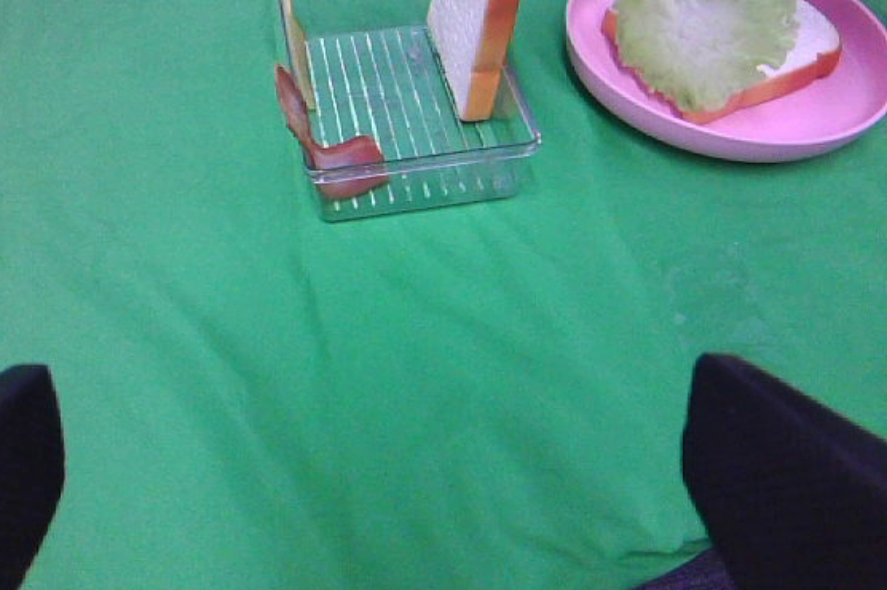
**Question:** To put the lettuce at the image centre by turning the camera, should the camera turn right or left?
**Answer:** right

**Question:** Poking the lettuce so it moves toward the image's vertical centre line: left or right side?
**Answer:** right

